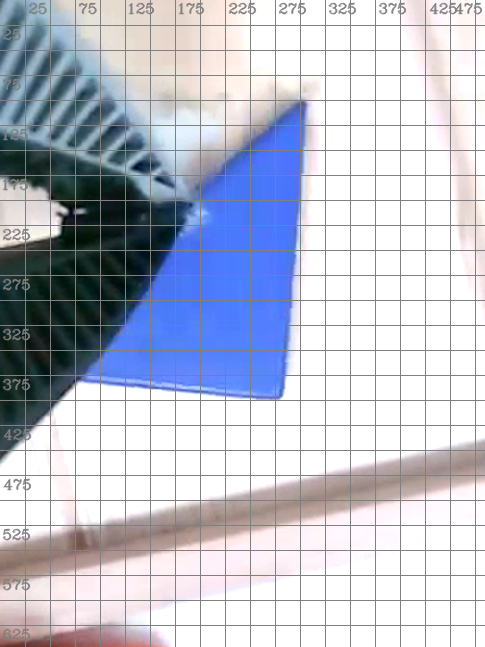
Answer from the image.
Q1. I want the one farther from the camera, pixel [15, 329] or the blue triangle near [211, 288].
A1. the blue triangle near [211, 288]

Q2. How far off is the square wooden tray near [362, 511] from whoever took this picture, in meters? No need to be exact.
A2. 0.13 m

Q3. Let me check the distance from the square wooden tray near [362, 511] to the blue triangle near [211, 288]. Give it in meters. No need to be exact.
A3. 0.04 m

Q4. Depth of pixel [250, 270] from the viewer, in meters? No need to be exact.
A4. 0.12 m

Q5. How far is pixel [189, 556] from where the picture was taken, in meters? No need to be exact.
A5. 0.13 m

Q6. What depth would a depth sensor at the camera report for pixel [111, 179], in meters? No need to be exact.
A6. 0.11 m

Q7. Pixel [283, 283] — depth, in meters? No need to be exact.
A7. 0.12 m

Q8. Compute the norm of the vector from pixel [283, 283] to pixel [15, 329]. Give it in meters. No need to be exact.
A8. 0.05 m

